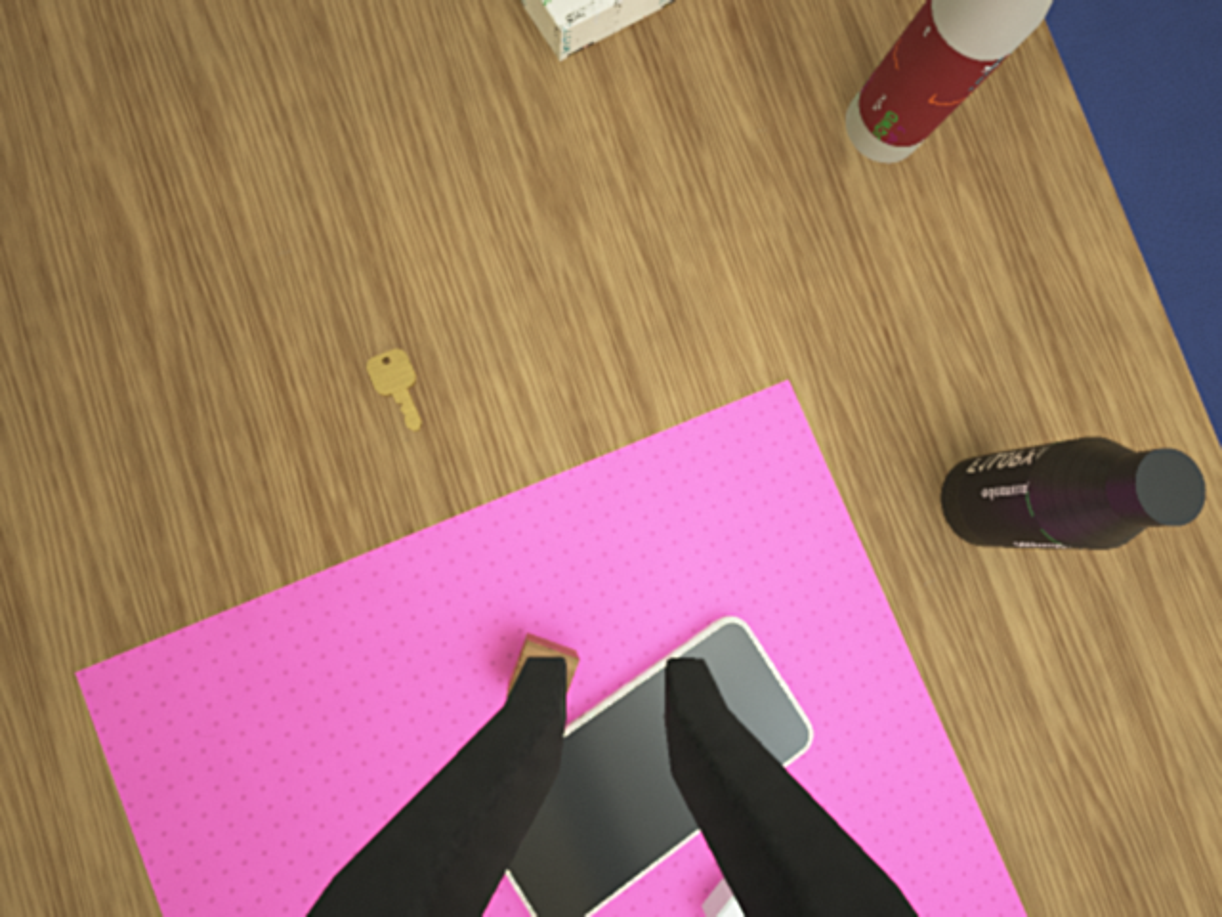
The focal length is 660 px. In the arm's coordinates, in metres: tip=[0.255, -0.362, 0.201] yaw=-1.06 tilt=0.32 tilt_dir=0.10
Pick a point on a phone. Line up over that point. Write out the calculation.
Phone: pixel (629, 782)
Spot straight below the gripper: (569, 606)
Gap right in the image ≈ 0.029 m
Gap up in the image ≈ -0.079 m
Image right, in the arm's axes = (cos(yaw), sin(yaw)) = (cos(-1.06), sin(-1.06)) = (0.489, -0.872)
Image up, in the arm's axes = (-sin(yaw), cos(yaw)) = (0.872, 0.489)
Move = gap right × image right + gap up × image up = 0.029 × (0.489, -0.872) + (-0.079) × (0.872, 0.489) = (-0.055, -0.064) m
Goal = tip + move = (0.255, -0.362) + (-0.055, -0.064) = (0.200, -0.426) m
Distance to move = √((-0.055)² + (-0.064)²) = 0.084 m
Lined up to begin with (within 0.02 m)? 0.084 ≥ 0.02, so no
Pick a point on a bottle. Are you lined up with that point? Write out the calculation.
Bottle: pixel (1070, 495)
Spot straight below the gripper: (569, 606)
Gap right in the image ≈ 0.201 m
Gap up in the image ≈ 0.052 m
Image right, in the arm's axes = (cos(yaw), sin(yaw)) = (cos(-1.06), sin(-1.06)) = (0.489, -0.872)
Image up, in the arm's axes = (-sin(yaw), cos(yaw)) = (0.872, 0.489)
Move = gap right × image right + gap up × image up = 0.201 × (0.489, -0.872) + 0.052 × (0.872, 0.489) = (0.144, -0.150) m
Goal = tip + move = (0.255, -0.362) + (0.144, -0.150) = (0.399, -0.512) m
Distance to move = √(0.144² + (-0.150)²) = 0.208 m
Lined up (within 0.02 m)? 0.208 ≥ 0.02, so no
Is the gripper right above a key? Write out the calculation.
Key: pixel (396, 383)
Spot straight below the gripper: (569, 606)
Gap right in the image ≈ -0.086 m
Gap up in the image ≈ 0.107 m
Image right, in the arm's axes = (cos(yaw), sin(yaw)) = (cos(-1.06), sin(-1.06)) = (0.489, -0.872)
Image up, in the arm's axes = (-sin(yaw), cos(yaw)) = (0.872, 0.489)
Move = gap right × image right + gap up × image up = -0.086 × (0.489, -0.872) + 0.107 × (0.872, 0.489) = (0.051, 0.127) m
Goal = tip + move = (0.255, -0.362) + (0.051, 0.127) = (0.306, -0.235) m
Distance to move = √(0.051² + 0.127²) = 0.137 m
Lined up (within 0.02 m)? 0.137 ≥ 0.02, so no
